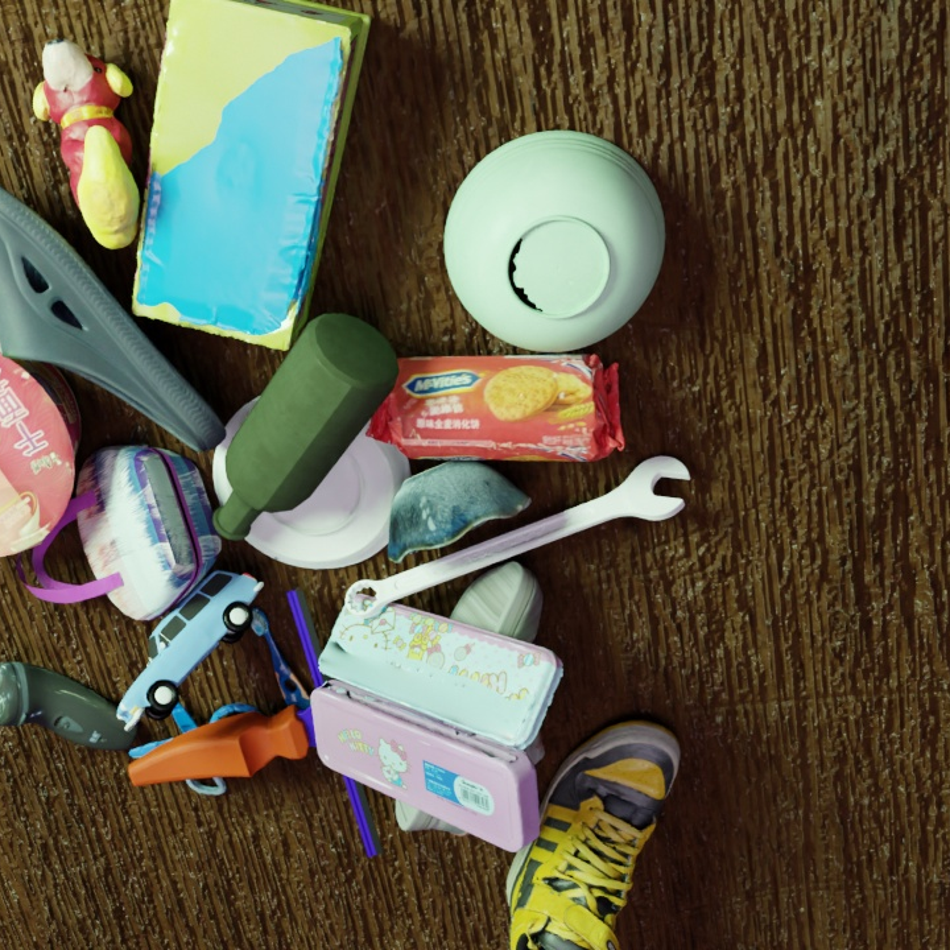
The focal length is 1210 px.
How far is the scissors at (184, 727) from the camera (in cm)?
105.4
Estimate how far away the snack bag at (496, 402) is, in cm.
85.4
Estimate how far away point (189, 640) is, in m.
0.92
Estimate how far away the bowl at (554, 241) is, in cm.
80.2
